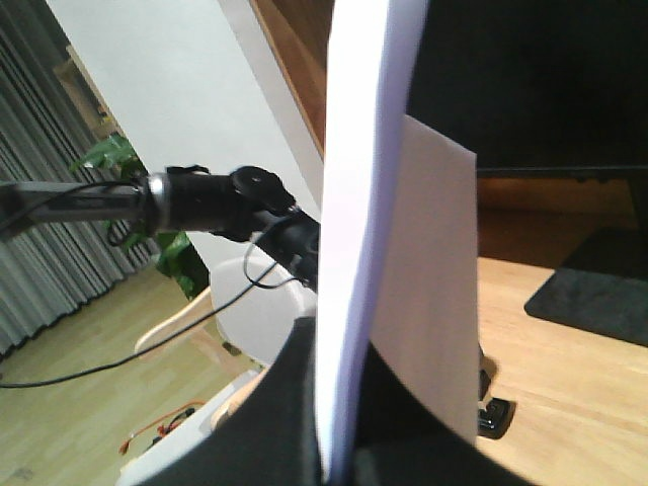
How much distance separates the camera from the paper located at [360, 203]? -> About 8.8 centimetres
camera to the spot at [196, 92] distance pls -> About 100.0 centimetres
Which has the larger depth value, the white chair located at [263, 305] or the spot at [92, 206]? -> The white chair located at [263, 305]
